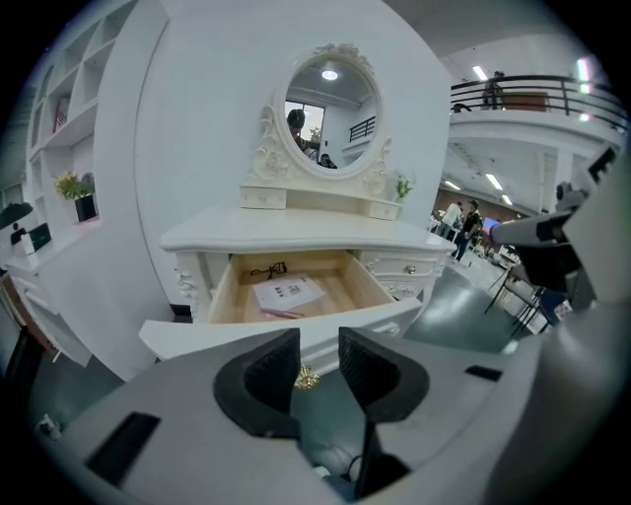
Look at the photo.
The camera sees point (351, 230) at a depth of 0.417 m.
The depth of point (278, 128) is 0.488 m.
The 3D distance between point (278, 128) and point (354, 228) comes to 0.512 m.
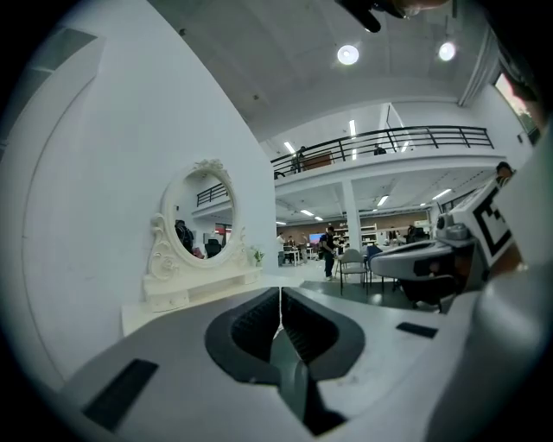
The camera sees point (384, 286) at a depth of 1.917 m.
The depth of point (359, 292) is 2.003 m.
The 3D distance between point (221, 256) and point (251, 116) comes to 5.520 m.
